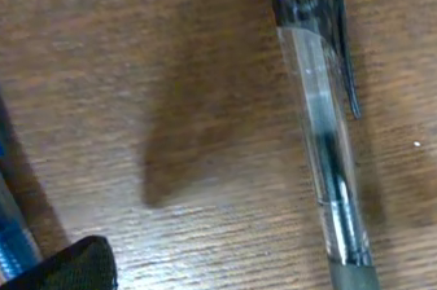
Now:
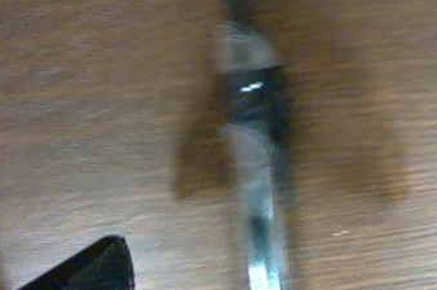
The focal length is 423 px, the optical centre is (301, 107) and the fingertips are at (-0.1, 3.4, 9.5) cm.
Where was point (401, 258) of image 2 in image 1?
out of view
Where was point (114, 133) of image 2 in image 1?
[159, 58]
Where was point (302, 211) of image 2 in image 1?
[372, 123]
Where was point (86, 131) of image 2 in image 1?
[127, 58]
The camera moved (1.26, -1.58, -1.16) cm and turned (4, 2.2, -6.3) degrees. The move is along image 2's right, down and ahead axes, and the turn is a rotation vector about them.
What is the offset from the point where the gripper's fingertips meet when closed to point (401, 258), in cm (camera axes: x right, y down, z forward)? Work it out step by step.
Match in image 1: out of view, so can't triangulate
Estimated depth ≈ 11.7 cm
Right of the camera = (x - centre x) · depth / focal length = (401 - 301) · 11.7 / 423 = 2.8 cm
Down from the camera = (y - centre y) · depth / focal length = (258 - 107) · 11.7 / 423 = 4.2 cm
From the fingertips = (right, down, depth) - fingertips = (2.8, 4.2, 11.7) - (-0.1, 3.4, 9.5) = (2.9, 0.8, 2.2) cm
Between the fingers? no
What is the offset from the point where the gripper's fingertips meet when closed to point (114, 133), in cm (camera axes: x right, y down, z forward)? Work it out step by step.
Match in image 1: (159, 58)
Lens distortion: small
With the camera's turn undone = (159, 58) rotated by (-4, -2.2, 6.3) degrees = (146, 71)
Disparity in y = 71 - 133 = -62 px
Pixels from centre = 71 - 107 = -36 px
Depth = (focal length · move down - pixels from centre · move ahead) / disparity = (423 · (-1.58) - (-36) · (-1.16)) / (-62) = (-668.34 - 41.76) / (-62) = -710.1 / (-62) = 11.5 cm
Right of the camera = (x - centre x) · depth / focal length = (114 - 301) · 11.5 / 423 = -5.1 cm
Down from the camera = (y - centre y) · depth / focal length = (133 - 107) · 11.5 / 423 = 0.7 cm
From the fingertips = (right, down, depth) - fingertips = (-5.1, 0.7, 11.5) - (-0.1, 3.4, 9.5) = (-5.0, -2.7, 2.0) cm
Between the fingers? no
